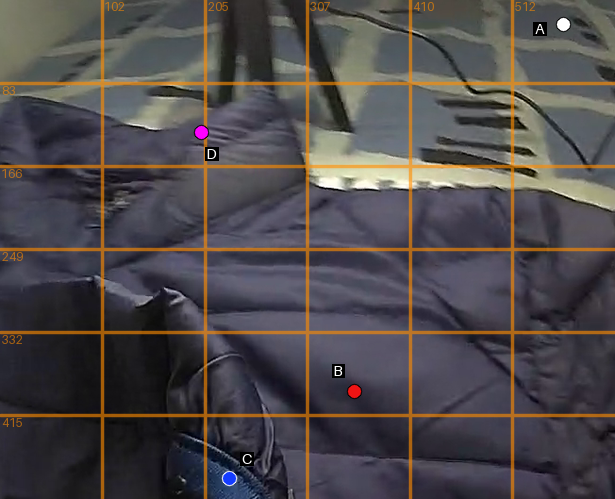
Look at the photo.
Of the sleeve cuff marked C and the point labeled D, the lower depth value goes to the sleeve cuff marked C.
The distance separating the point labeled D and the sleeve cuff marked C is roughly 242 millimetres.
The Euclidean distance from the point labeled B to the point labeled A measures 613 millimetres.
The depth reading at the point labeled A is 618 millimetres.
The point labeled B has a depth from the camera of 192 millimetres.
